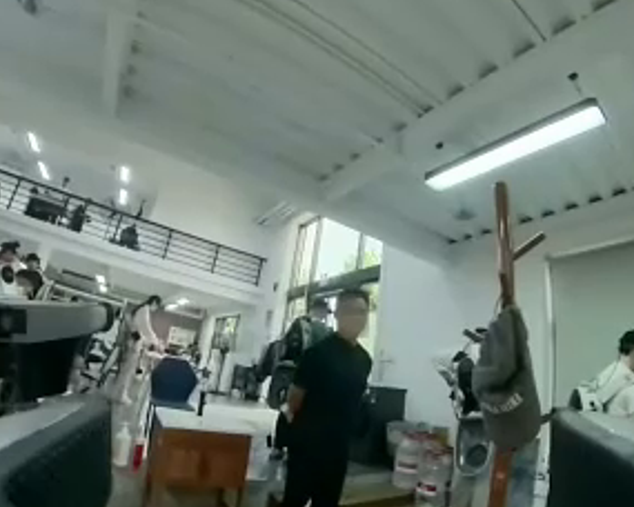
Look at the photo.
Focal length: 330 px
Work out how far the spot at pixel x=432, y=274 is from the camera's viewpoint. Round it. Use a full sentence. The spot at pixel x=432, y=274 is at a depth of 14 ft.
How far into the scene is the spot at pixel x=381, y=290, counting from the camera? Round it. Use a full sentence. The range from the camera to the spot at pixel x=381, y=290 is 16 ft.
Given 20 ft, is the spot at pixel x=383, y=134 nearer the camera than that? yes
What's the straight distance from the spot at pixel x=192, y=392 over to the spot at pixel x=303, y=147? Round it. Use a full sentence. Between the spot at pixel x=192, y=392 and the spot at pixel x=303, y=147, the distance is 8 ft.
Camera-to-spot at pixel x=303, y=147 range? Round it. Use a full sentence. From the lens, the spot at pixel x=303, y=147 is about 9 ft away.
Which one is more in the foreground, the spot at pixel x=192, y=392 or the spot at pixel x=134, y=405? Use a full sentence. Between the spot at pixel x=192, y=392 and the spot at pixel x=134, y=405, the lens is nearest to the spot at pixel x=192, y=392.
Does the spot at pixel x=397, y=143 lie beyond 18 ft of the camera? no
